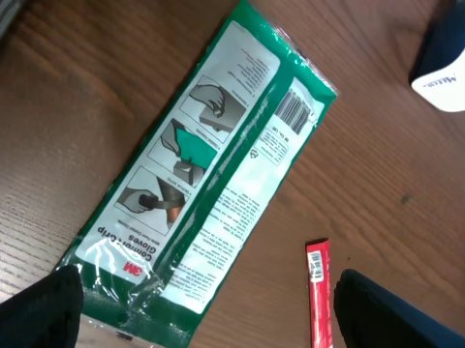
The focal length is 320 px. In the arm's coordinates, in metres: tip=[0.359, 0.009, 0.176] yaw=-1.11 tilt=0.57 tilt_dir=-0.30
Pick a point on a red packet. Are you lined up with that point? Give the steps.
Red packet: at (317, 249)
Where the gripper would land: (123, 204)
Gap right in the image ≈ 0.206 m
Gap up in the image ≈ -0.062 m
Image right, in the arm's axes = (cos(yaw), sin(yaw)) = (cos(-1.11), sin(-1.11)) = (0.445, -0.896)
Image up, in the arm's axes = (-sin(yaw), cos(yaw)) = (0.896, 0.445)
Move = gap right × image right + gap up × image up = 0.206 × (0.445, -0.896) + (-0.062) × (0.896, 0.445) = (0.036, -0.212) m
Goal = tip + move = (0.359, 0.009) + (0.036, -0.212) = (0.395, -0.203) m
Length of the move = √(0.036² + (-0.212)²) = 0.215 m
Lined up (within 0.02 m)? 0.215 ≥ 0.02, so no
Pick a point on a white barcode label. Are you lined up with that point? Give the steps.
White barcode label: at (317, 274)
Where the gripper would land: (123, 204)
Gap right in the image ≈ 0.206 m
Gap up in the image ≈ -0.089 m
Image right, in the arm's axes = (cos(yaw), sin(yaw)) = (cos(-1.11), sin(-1.11)) = (0.445, -0.896)
Image up, in the arm's axes = (-sin(yaw), cos(yaw)) = (0.896, 0.445)
Move = gap right × image right + gap up × image up = 0.206 × (0.445, -0.896) + (-0.089) × (0.896, 0.445) = (0.012, -0.224) m
Goal = tip + move = (0.359, 0.009) + (0.012, -0.224) = (0.371, -0.215) m
Length of the move = √(0.012² + (-0.224)²) = 0.224 m
Lined up (within 0.02 m)? 0.224 ≥ 0.02, so no
